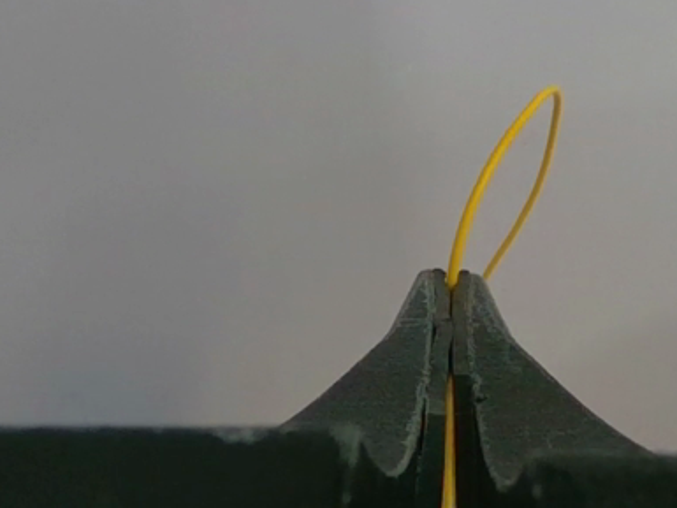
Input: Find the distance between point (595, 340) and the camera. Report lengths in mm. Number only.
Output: 573
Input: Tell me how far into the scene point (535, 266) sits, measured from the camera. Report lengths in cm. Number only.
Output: 50.6
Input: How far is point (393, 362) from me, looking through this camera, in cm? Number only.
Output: 9.9
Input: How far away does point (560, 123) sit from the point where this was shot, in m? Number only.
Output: 0.426
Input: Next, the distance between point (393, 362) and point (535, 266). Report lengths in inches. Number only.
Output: 16.8
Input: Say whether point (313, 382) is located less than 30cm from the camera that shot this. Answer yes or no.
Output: No
